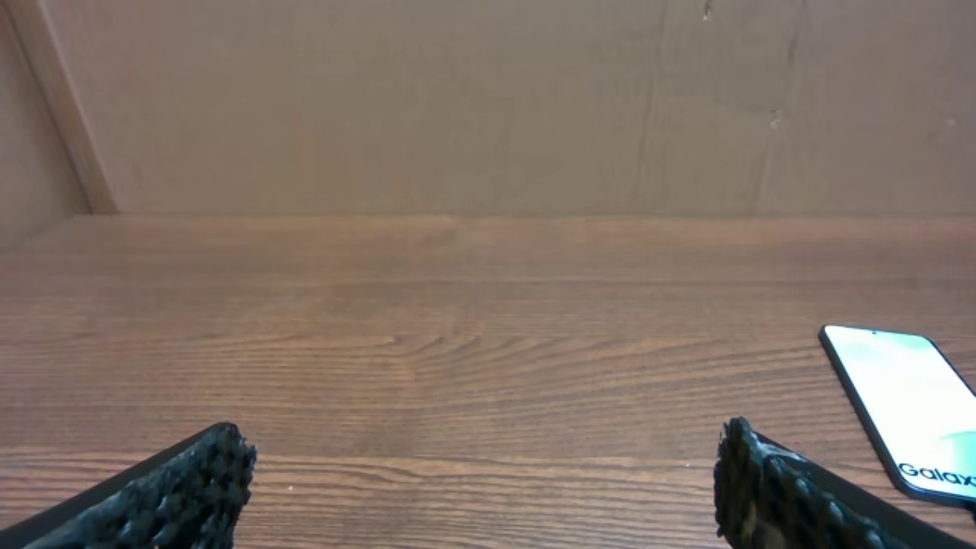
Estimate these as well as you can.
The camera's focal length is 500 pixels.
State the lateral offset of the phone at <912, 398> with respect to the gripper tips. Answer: For the phone at <912, 398>: 11.1 inches right.
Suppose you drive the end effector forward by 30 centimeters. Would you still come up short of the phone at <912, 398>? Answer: No
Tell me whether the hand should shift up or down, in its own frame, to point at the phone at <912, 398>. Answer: Shift down.
